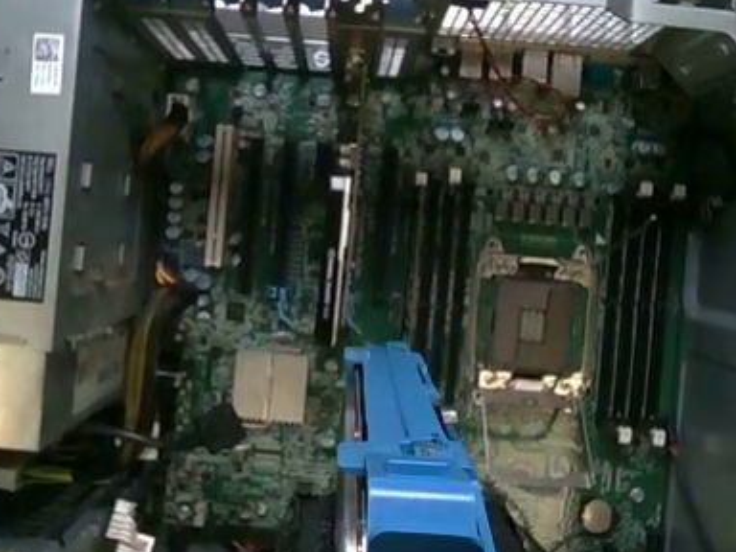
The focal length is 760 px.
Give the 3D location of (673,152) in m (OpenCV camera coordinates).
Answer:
(0.189, -0.077, 0.470)

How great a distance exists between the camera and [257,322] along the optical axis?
0.470m

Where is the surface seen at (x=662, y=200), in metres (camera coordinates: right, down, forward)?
(0.180, -0.047, 0.465)

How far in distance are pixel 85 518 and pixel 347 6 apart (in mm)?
298

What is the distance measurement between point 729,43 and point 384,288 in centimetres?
22.9

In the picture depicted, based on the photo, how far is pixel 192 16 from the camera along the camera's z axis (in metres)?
0.358

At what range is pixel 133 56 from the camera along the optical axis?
38.9 centimetres

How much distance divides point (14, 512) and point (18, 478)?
0.017m

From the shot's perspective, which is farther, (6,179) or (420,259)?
(420,259)

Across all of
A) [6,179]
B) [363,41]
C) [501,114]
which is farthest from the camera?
[501,114]

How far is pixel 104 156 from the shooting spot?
36.0cm

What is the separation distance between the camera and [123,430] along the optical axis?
1.240 feet

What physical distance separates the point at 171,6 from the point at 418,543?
0.313 meters

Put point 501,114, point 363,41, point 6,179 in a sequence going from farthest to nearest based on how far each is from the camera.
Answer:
point 501,114
point 363,41
point 6,179

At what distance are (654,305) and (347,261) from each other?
203 mm

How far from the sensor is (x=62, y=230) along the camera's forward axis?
319mm

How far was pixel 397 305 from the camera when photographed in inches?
18.56

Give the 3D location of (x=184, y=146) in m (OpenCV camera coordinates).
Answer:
(-0.114, -0.080, 0.460)

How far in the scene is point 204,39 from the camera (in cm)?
40.0

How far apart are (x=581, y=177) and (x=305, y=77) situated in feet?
0.594

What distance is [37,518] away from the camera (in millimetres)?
387

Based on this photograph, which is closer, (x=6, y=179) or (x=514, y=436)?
(x=6, y=179)

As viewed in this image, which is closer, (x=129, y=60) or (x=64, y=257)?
(x=64, y=257)
